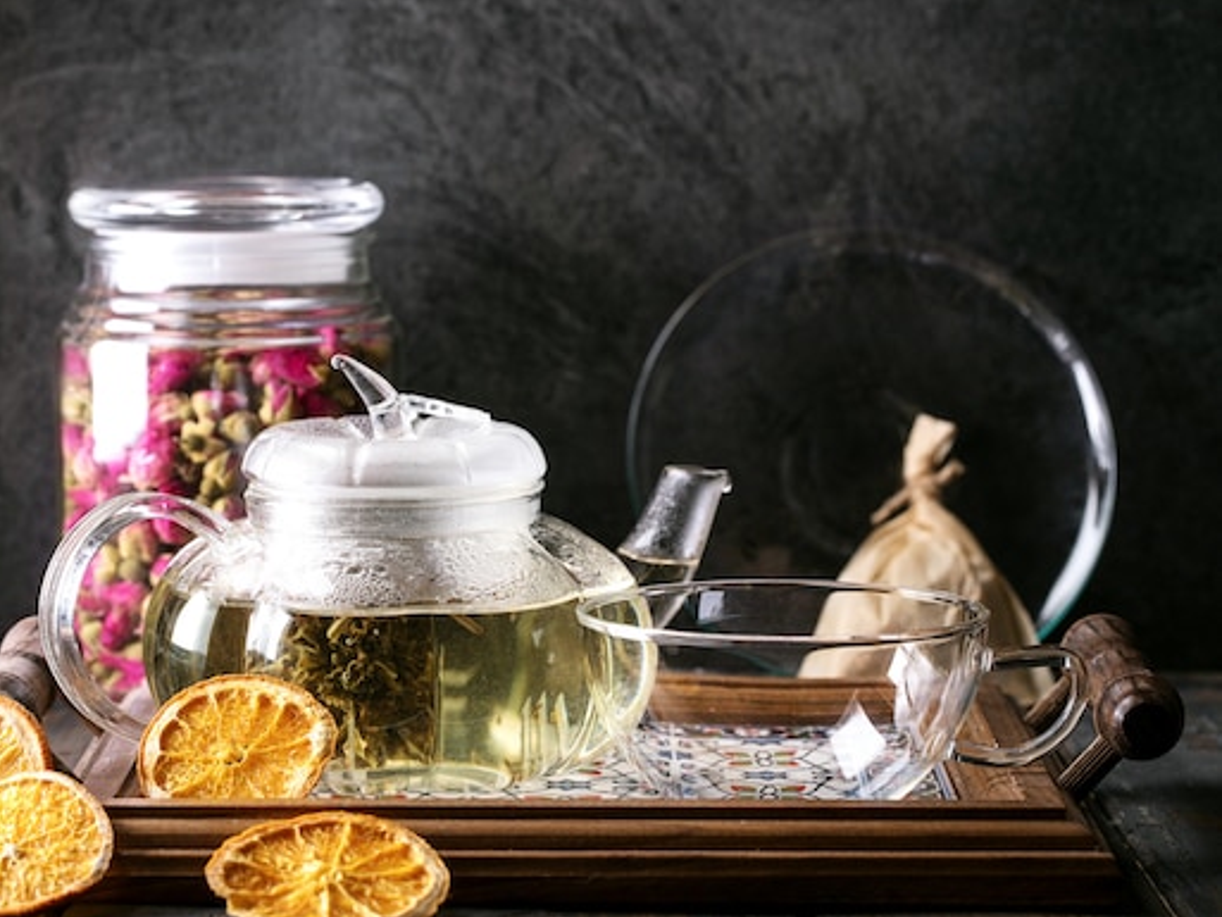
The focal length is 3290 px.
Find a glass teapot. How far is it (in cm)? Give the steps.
Location: (396, 594)
Edge pixels: (44, 579), (687, 570)
Span in the image = √((687 - 44)² + (579 - 570)²) = 643 px
Physical span ≈ 17.1 cm
Depth = focal length × physical span / span in the image = 3290 × 17.1 / 643 = 87.5 cm
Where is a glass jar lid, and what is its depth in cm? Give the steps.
Location: (232, 232)
Edge pixels: (79, 225), (368, 229)
Span in the image = √((368 - 79)² + (229 - 225)²) = 289 px
Physical span ≈ 8.9 cm
Depth = focal length × physical span / span in the image = 3290 × 8.9 / 289 = 101.3 cm
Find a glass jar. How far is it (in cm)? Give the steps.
Location: (203, 358)
Edge pixels: (79, 639), (289, 182)
Span in the image = √((289 - 79)² + (639 - 182)²) = 503 px
Physical span ≈ 15.4 cm
Depth = focal length × physical span / span in the image = 3290 × 15.4 / 503 = 100.7 cm
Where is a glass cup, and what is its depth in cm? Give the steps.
Location: (808, 689)
Edge pixels: (599, 680), (1085, 694)
Span in the image = √((1085 - 599)² + (694 - 680)²) = 486 px
Physical span ≈ 13.1 cm
Depth = focal length × physical span / span in the image = 3290 × 13.1 / 486 = 88.7 cm
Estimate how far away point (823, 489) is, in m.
1.097
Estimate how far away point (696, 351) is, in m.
1.098
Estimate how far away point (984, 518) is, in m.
1.091
